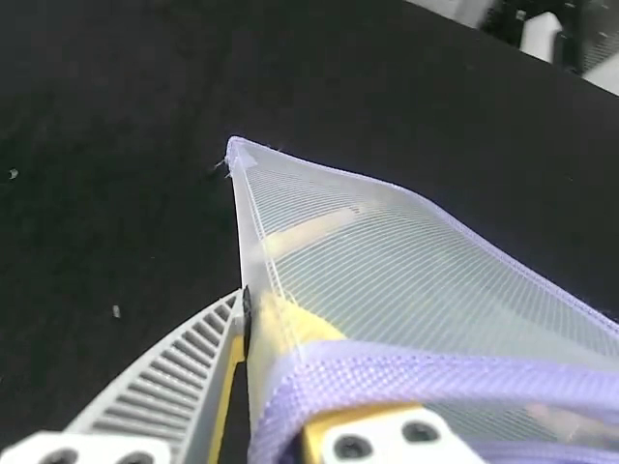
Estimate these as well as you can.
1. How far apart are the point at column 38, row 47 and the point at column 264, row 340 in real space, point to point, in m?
0.309 m
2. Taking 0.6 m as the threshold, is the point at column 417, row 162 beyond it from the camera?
no
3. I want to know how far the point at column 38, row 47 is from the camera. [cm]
31.2 cm
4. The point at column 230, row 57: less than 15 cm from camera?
no
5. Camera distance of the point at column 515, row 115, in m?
0.379 m
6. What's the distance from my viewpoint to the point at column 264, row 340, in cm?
11.2 cm
